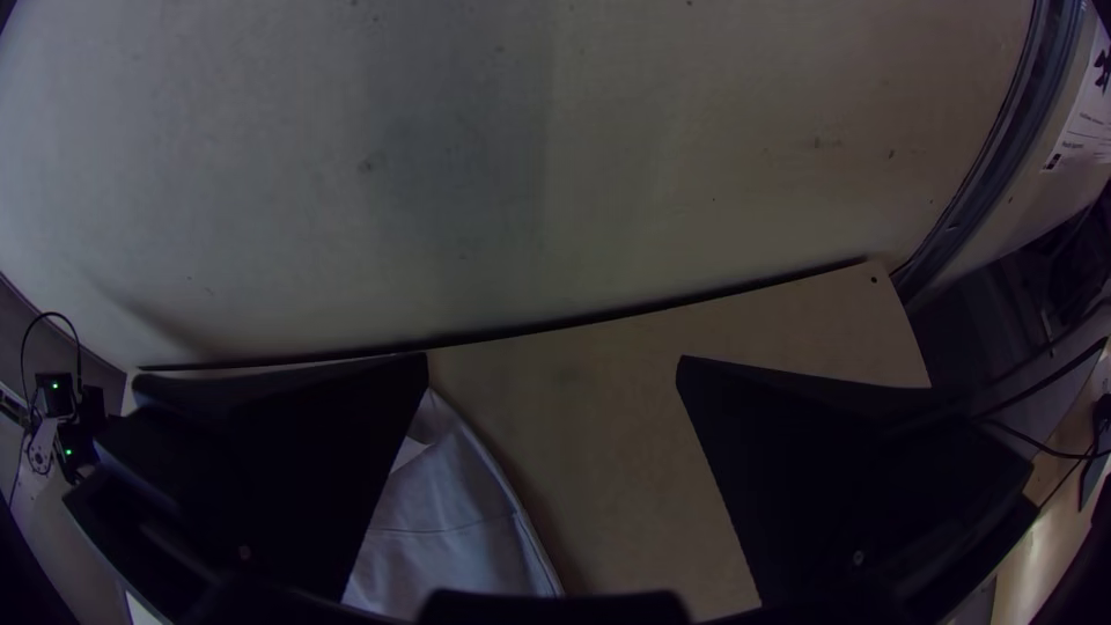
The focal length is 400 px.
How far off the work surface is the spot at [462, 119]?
0.194 m.
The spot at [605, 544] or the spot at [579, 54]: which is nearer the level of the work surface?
The spot at [605, 544].
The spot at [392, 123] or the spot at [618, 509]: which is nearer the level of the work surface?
The spot at [618, 509].
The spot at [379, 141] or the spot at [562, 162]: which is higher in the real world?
The spot at [379, 141].
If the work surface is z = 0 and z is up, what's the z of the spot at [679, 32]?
0.217 m.
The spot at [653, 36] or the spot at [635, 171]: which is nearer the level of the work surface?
The spot at [635, 171].
